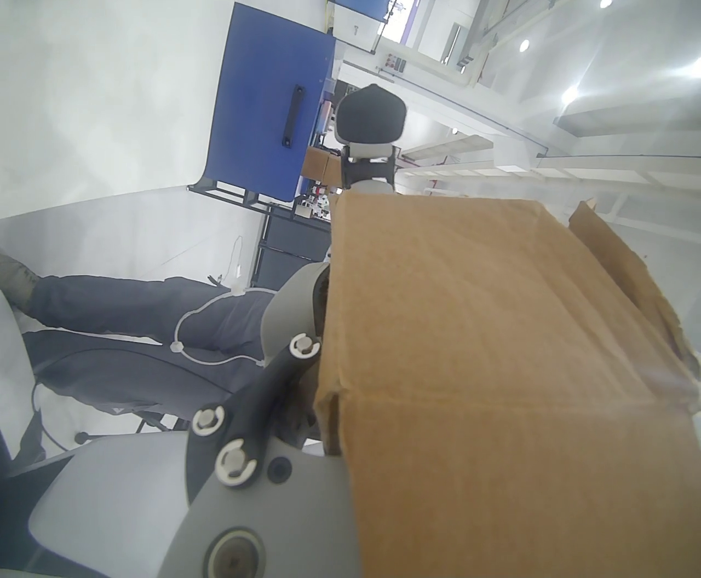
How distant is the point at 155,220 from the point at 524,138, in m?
6.70 m
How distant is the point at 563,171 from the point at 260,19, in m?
6.65 m
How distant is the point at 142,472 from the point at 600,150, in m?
7.06 m
